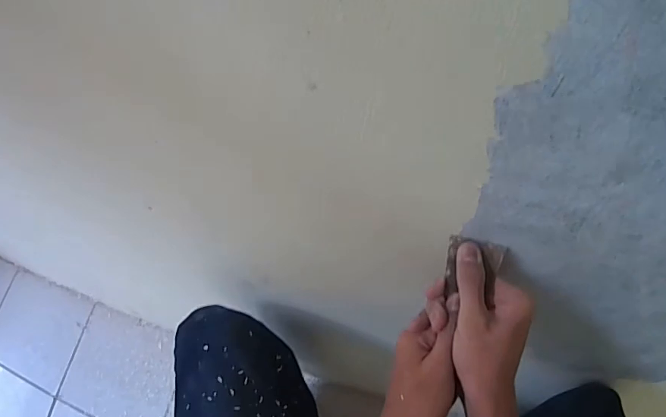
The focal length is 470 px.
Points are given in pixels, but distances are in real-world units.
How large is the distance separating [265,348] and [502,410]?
33.6cm

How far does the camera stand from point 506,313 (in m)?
0.357

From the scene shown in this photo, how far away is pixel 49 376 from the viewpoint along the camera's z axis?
1019 millimetres

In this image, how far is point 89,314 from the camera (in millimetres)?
1128

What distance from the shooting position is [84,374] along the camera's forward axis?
1041mm

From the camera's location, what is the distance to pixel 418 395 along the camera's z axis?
1.188 ft

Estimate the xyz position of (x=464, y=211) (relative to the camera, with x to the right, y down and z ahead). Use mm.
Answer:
(101, 2, 350)

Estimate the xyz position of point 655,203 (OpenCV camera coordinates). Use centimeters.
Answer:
(22.6, -0.6, 27.3)

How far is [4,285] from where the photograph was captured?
1.153 meters

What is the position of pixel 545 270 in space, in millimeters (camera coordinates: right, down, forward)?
(190, 54, 387)

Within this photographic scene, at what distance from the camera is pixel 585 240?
33.3 cm

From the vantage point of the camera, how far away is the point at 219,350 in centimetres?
54.3

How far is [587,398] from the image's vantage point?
23.63 inches
